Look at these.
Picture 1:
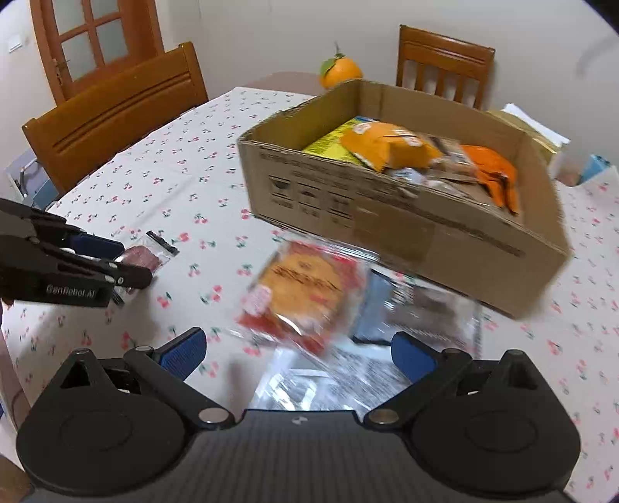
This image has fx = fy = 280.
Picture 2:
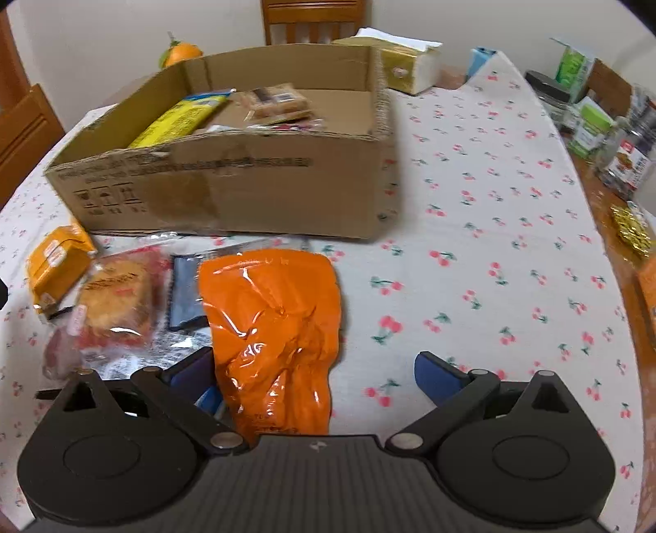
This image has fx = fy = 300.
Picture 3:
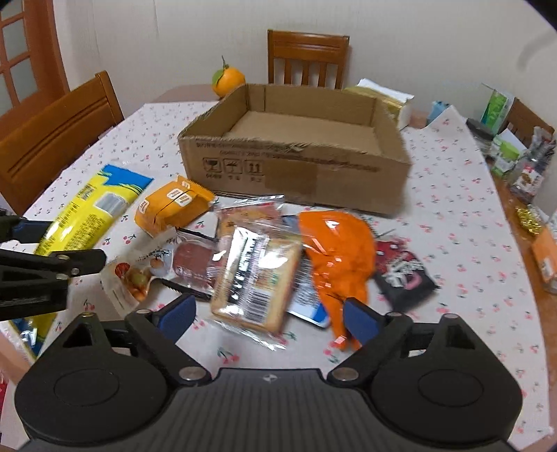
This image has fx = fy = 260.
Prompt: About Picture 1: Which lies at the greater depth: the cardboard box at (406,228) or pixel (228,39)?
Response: Pixel (228,39).

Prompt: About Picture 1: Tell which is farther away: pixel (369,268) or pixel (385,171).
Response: Pixel (385,171).

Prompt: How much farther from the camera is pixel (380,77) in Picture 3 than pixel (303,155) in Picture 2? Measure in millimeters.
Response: 890 millimeters.

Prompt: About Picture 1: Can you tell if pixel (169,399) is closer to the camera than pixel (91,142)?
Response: Yes.

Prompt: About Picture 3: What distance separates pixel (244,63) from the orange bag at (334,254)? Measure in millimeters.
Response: 1321 millimeters.

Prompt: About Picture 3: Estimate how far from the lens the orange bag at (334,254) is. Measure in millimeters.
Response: 217 millimeters.

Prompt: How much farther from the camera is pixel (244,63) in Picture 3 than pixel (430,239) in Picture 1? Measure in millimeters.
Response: 959 millimeters.

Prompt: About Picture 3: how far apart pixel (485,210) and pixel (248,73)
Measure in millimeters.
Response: 1291 millimeters.

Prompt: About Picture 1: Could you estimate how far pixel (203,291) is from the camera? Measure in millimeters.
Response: 212 millimeters.

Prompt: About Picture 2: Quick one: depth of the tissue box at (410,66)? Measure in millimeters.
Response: 297 millimeters.

